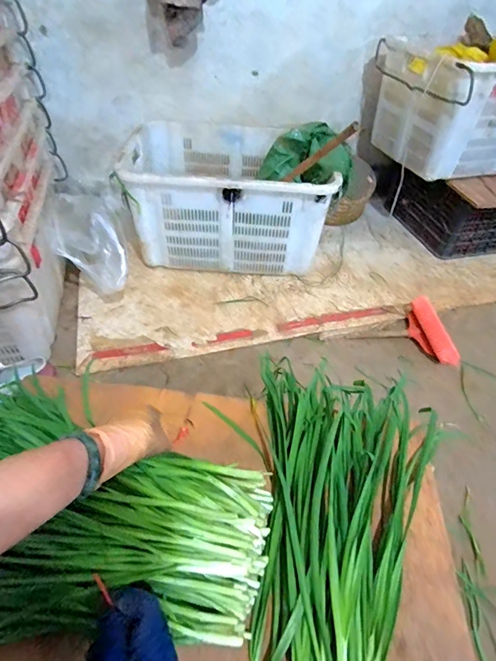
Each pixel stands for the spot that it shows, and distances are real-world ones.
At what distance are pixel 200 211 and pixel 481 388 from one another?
0.944 m

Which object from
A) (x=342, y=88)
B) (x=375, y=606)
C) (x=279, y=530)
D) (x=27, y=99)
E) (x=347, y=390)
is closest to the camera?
(x=375, y=606)

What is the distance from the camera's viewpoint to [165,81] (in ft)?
4.447

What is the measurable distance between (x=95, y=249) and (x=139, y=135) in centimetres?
49.8

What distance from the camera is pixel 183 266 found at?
1349 millimetres

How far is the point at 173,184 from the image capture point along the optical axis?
1.133 meters

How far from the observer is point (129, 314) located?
48.00 inches

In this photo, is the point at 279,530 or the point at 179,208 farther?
the point at 179,208

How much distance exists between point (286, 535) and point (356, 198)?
4.448 ft

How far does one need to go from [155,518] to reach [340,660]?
0.214 m

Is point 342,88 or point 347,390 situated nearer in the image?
point 347,390

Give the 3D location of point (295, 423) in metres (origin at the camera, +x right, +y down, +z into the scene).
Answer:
(0.069, 0.133, 0.567)

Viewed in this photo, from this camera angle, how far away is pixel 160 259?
134.5 centimetres

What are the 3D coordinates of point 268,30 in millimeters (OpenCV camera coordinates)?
(73, -1057, 1388)

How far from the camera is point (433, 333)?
1153 mm

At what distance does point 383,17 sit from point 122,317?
4.572 ft

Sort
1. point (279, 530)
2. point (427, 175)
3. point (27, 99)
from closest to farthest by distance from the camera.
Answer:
point (279, 530) → point (27, 99) → point (427, 175)

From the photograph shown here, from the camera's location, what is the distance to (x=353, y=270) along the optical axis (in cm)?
142.1

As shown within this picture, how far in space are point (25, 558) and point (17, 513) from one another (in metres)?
0.116

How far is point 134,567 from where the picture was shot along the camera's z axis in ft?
1.224

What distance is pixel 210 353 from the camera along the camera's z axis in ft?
3.706

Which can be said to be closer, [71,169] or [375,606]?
[375,606]

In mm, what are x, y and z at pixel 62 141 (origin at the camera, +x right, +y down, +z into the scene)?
(-643, -655, 1368)
